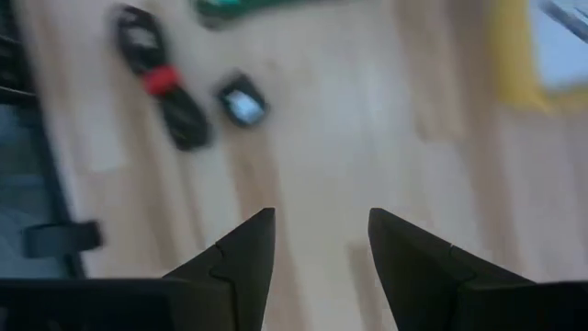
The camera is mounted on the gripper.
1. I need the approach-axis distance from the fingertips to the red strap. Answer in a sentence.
I'd say 14.7 centimeters.
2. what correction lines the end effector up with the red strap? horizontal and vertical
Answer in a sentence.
I'd say 11.7 centimeters left and 3.9 centimeters up.
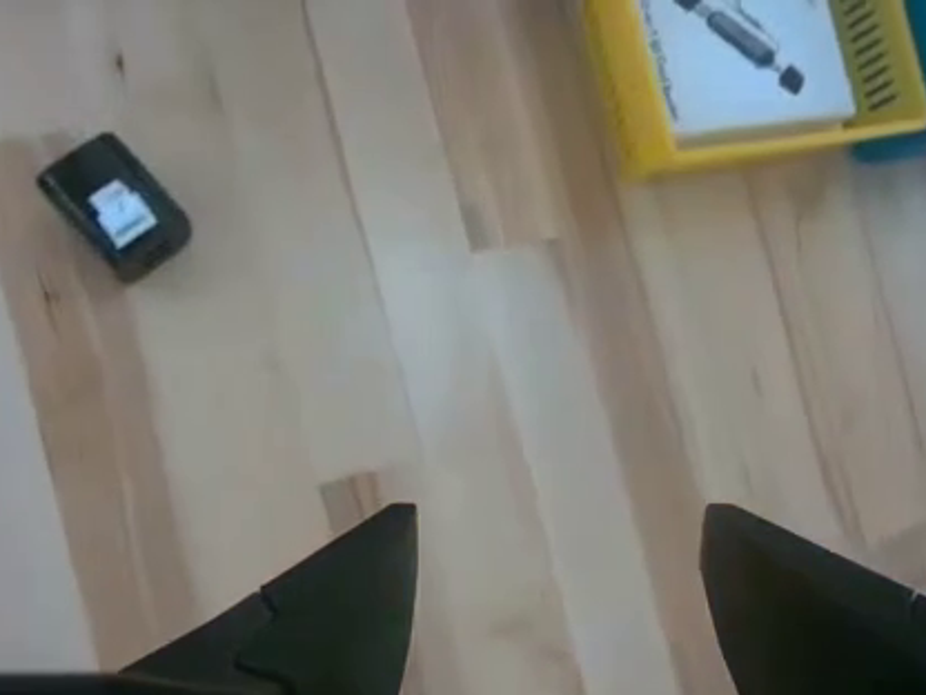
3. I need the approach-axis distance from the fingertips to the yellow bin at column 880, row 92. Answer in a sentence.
I'd say 28.6 centimeters.
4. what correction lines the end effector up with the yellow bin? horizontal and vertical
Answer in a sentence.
I'd say 17.8 centimeters right and 7.7 centimeters up.
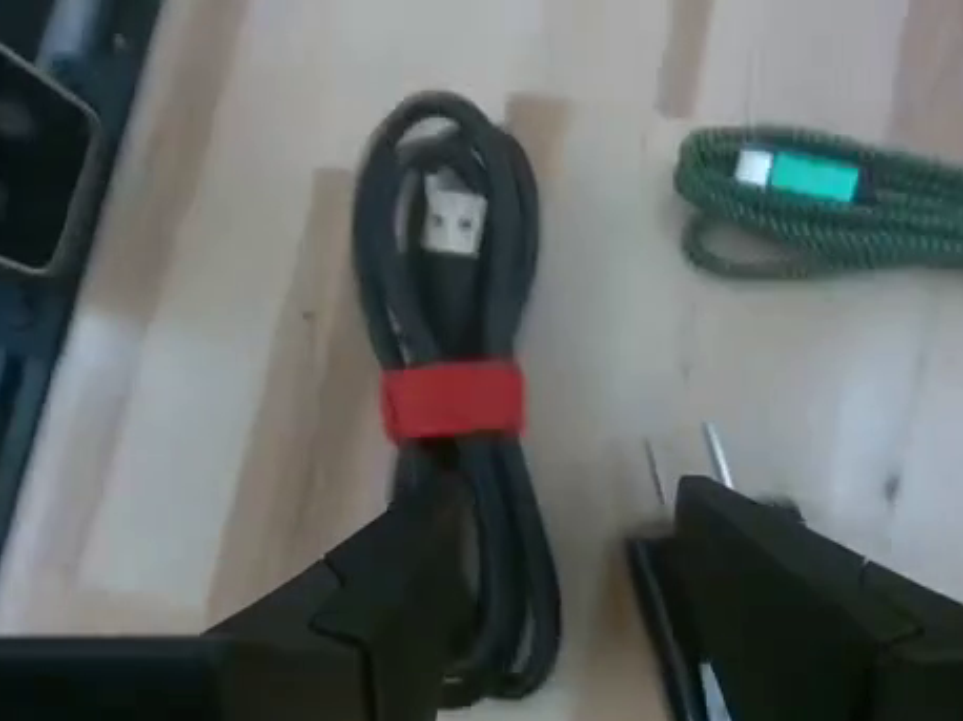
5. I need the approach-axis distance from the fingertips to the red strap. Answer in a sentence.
I'd say 2.4 centimeters.
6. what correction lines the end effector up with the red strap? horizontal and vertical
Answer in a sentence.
I'd say 2.0 centimeters left and 0.8 centimeters up.
